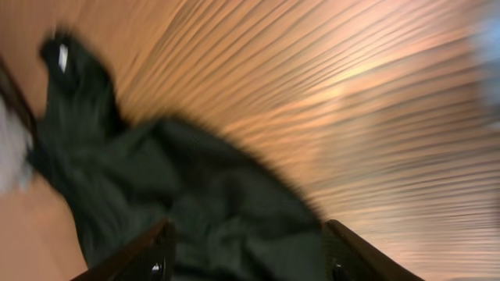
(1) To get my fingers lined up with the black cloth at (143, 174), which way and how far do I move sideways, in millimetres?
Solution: left 149
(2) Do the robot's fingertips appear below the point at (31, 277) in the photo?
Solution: No.
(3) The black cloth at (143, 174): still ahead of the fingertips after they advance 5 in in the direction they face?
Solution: Yes.
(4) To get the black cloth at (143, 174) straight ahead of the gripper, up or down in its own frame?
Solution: down
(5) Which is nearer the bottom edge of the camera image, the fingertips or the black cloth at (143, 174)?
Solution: The fingertips.
